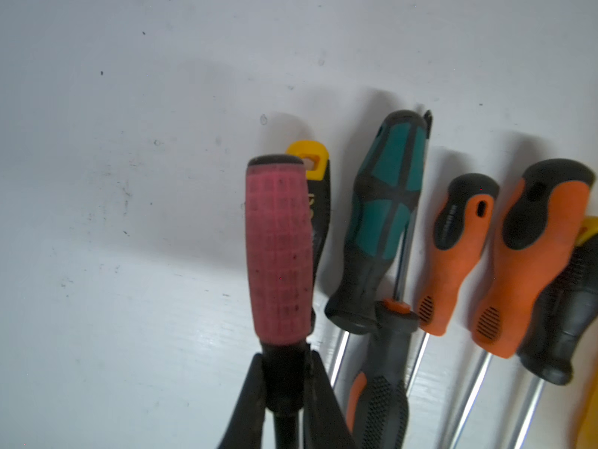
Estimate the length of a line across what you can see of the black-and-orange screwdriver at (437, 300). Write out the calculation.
Actual size: about 12.5 cm
Endpoints: (410, 391), (477, 173)
Size in the image = sqrt((477 - 410)^2 + (391 - 173)^2) = 228 px
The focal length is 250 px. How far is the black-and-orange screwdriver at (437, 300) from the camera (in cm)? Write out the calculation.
Depth = focal length * actual size / size in the image = 250 * 12.5 / 228 = 13.7 cm
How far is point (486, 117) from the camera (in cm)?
14.4
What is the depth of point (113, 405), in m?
0.157
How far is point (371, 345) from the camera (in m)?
0.138
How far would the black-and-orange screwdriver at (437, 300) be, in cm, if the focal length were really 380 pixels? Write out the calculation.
Depth = focal length * actual size / size in the image = 380 * 12.5 / 228 = 20.8 cm
